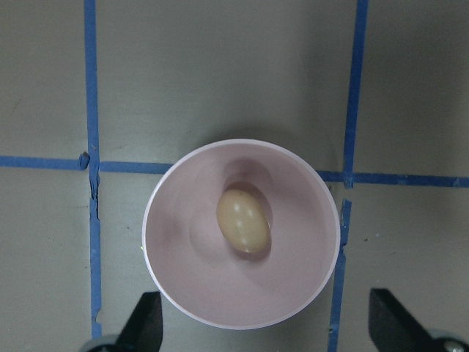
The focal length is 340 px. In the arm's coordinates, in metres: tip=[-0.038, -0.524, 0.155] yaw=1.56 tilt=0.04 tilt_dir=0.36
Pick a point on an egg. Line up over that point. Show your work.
Egg: at (242, 219)
Going straight down, the gripper lands at: (249, 225)
Offset right in the picture ≈ -0.006 m
Offset up in the picture ≈ 0.005 m
Picture right, in the arm's axes = (cos(yaw), sin(yaw)) = (cos(1.56), sin(1.56)) = (0.011, 1.000)
Picture up, in the arm's axes = (-sin(yaw), cos(yaw)) = (-1.000, 0.011)
Move = offset right * picture right + offset up * picture up = -0.006 * (0.011, 1.000) + 0.005 * (-1.000, 0.011) = (-0.005, -0.006) m
New position = tip + move = (-0.038, -0.524) + (-0.005, -0.006) = (-0.043, -0.530) m
Length of the move = sqrt((-0.005)^2 + (-0.006)^2) = 0.008 m
Already lined up (within 0.02 m)? 0.008 < 0.02, so yes
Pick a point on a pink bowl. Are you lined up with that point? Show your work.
Pink bowl: at (227, 289)
Going straight down, the gripper lands at: (249, 225)
Offset right in the picture ≈ -0.019 m
Offset up in the picture ≈ -0.062 m
Picture right, in the arm's axes = (cos(yaw), sin(yaw)) = (cos(1.56), sin(1.56)) = (0.011, 1.000)
Picture up, in the arm's axes = (-sin(yaw), cos(yaw)) = (-1.000, 0.011)
Move = offset right * picture right + offset up * picture up = -0.019 * (0.011, 1.000) + (-0.062) * (-1.000, 0.011) = (0.062, -0.020) m
New position = tip + move = (-0.038, -0.524) + (0.062, -0.020) = (0.024, -0.544) m
Length of the move = sqrt(0.062^2 + (-0.020)^2) = 0.065 m
Lined up (within 0.02 m)? 0.065 >= 0.02, so no
